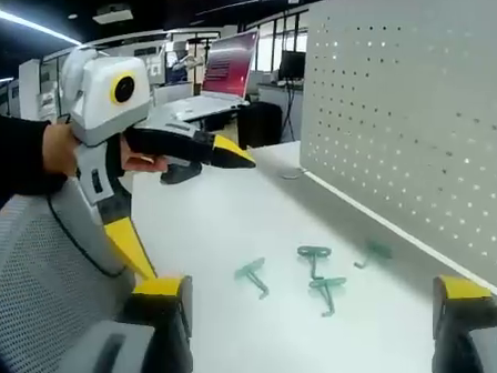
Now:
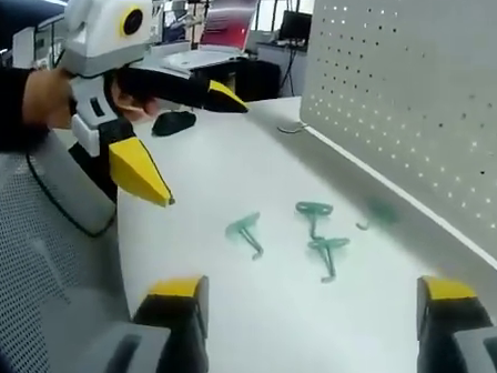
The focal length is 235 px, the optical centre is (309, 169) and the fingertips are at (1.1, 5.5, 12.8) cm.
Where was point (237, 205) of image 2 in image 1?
[243, 252]
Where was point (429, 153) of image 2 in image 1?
[421, 192]
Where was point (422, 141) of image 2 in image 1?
[412, 181]
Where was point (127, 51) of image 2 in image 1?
[125, 117]
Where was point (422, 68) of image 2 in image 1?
[416, 103]
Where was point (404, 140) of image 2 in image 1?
[396, 181]
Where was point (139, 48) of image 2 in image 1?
[138, 110]
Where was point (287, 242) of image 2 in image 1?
[290, 283]
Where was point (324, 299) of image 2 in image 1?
[324, 332]
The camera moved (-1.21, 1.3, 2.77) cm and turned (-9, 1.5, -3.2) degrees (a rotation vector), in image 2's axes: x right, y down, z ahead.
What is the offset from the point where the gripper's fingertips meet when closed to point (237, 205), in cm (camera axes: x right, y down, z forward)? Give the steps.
In image 1: (243, 252)
Lens distortion: small
Without the rotation = (243, 252) rotated by (9, -1.5, 3.2) degrees = (236, 209)
Disparity in y = 209 - 205 = 4 px, too small to triangulate
Depth ≈ 28.2 cm
Right of the camera ≈ -9.0 cm
Down from the camera ≈ 4.6 cm
From the fingertips = (right, down, depth) - fingertips = (-9.0, 4.6, 28.2) - (1.1, 5.5, 12.8) = (-10.1, -0.9, 15.4) cm
Between the fingers? no
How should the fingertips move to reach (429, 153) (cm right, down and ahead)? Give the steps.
In image 1: (421, 192)
Lens distortion: too large to triangulate
Depth ≈ 28.6 cm
Right of the camera ≈ 16.1 cm
Down from the camera ≈ -2.1 cm
From the fingertips = (right, down, depth) - fingertips = (16.1, -2.1, 28.6) - (1.1, 5.5, 12.8) = (15.0, -7.6, 15.8) cm
Between the fingers? no
